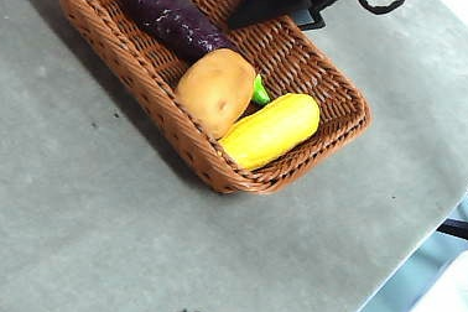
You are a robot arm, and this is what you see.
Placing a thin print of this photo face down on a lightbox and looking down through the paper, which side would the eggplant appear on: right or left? Right
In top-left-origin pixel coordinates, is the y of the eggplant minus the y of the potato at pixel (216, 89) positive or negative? Negative
